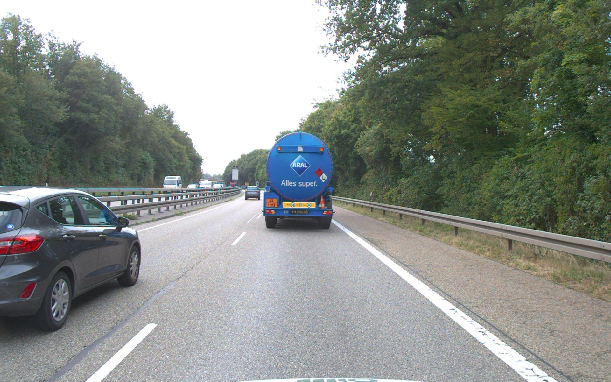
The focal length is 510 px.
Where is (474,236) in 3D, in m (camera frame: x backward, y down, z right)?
(-14.94, 1.34, 4.77)

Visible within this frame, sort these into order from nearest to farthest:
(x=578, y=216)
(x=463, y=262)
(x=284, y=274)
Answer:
(x=284, y=274)
(x=463, y=262)
(x=578, y=216)

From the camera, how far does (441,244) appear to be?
46.9 feet

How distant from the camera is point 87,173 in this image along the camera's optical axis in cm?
6544

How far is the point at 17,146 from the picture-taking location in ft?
150

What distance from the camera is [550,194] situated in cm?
1563

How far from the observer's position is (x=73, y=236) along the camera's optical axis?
237 inches

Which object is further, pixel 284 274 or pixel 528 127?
pixel 528 127

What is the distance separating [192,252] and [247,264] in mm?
2281

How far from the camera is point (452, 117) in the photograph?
22287 millimetres

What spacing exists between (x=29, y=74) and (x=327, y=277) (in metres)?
52.3

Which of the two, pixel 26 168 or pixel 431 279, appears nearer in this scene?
pixel 431 279

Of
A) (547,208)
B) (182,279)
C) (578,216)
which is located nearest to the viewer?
(182,279)

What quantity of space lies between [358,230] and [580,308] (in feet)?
39.5

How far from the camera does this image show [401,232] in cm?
1797

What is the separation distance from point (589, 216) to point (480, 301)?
7.34 m

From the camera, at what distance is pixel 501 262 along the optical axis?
10.9 meters

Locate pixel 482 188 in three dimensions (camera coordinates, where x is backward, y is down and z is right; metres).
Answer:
(-20.02, 0.02, 6.70)

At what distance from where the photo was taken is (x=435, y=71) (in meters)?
25.7

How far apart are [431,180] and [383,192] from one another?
34.3 feet

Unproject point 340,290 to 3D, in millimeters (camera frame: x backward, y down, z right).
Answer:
(-7805, 1481, 451)

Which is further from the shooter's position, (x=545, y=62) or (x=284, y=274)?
(x=545, y=62)

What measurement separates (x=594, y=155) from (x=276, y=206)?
9.52 meters
